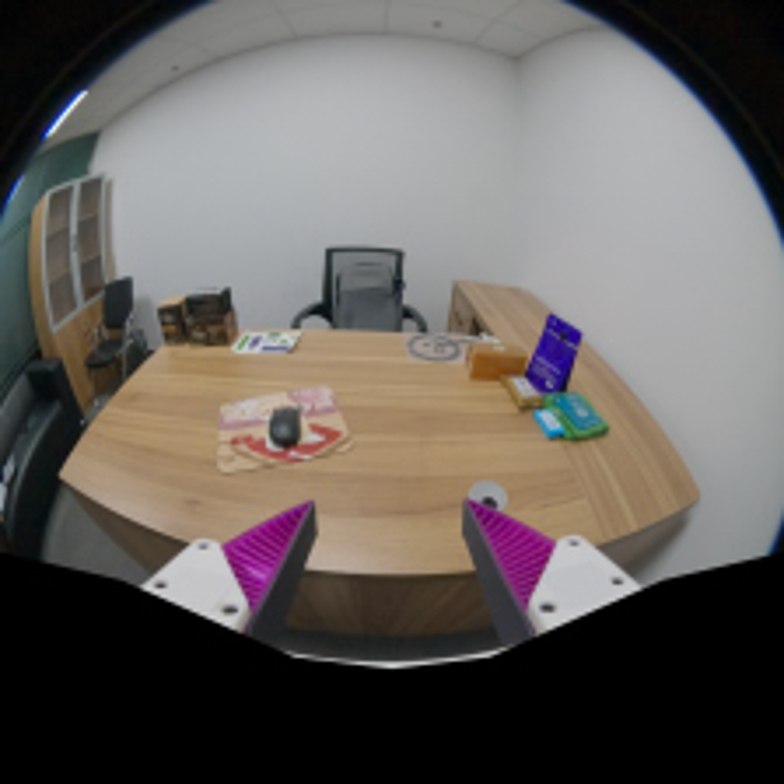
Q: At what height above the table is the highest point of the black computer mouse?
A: It reaches 36 millimetres.
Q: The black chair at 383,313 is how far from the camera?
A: Looks like 1449 millimetres.
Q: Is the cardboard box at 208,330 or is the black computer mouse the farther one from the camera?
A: The cardboard box, by depth.
